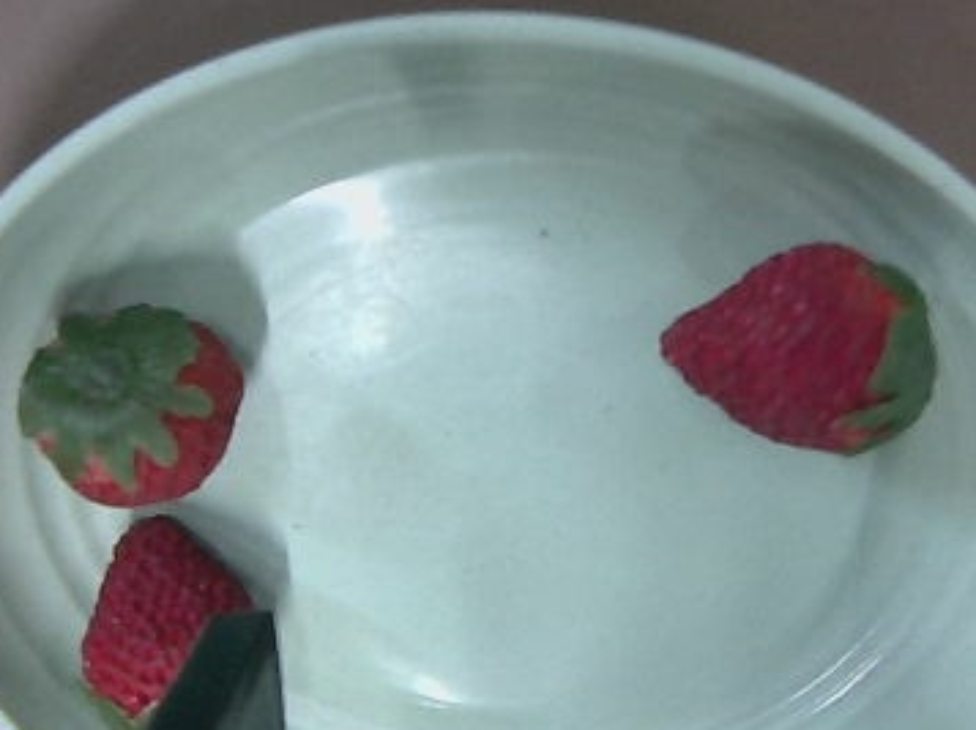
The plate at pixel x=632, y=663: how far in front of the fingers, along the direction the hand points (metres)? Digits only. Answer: 0.080
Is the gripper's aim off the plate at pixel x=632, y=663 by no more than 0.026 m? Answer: no
